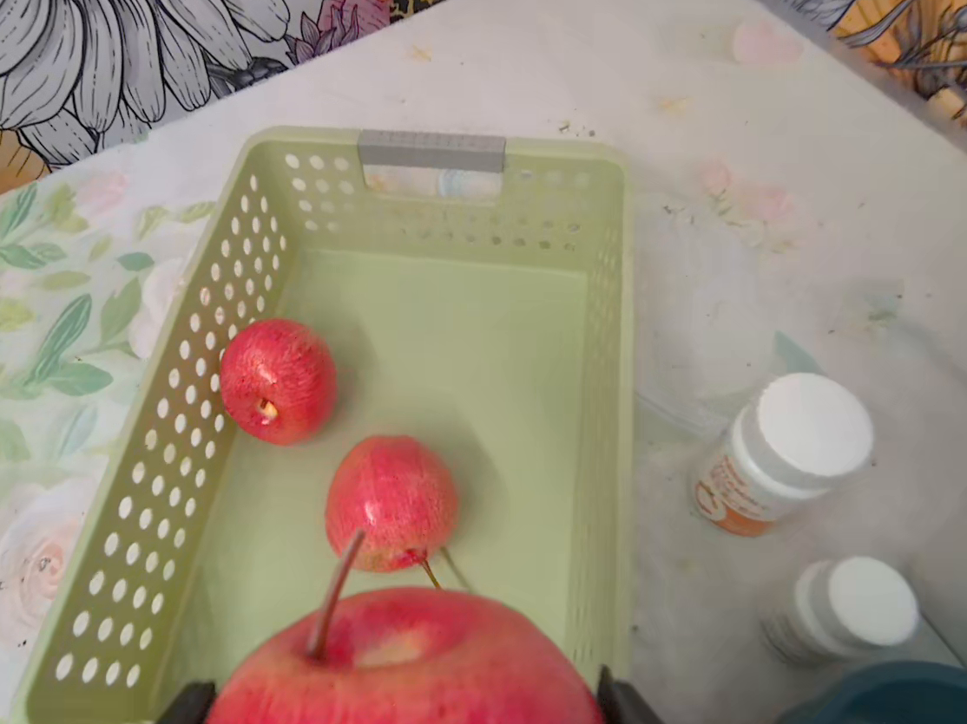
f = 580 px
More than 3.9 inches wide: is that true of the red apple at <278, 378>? No.
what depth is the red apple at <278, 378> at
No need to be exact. 11 inches.
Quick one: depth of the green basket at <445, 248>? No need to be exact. 14 inches.
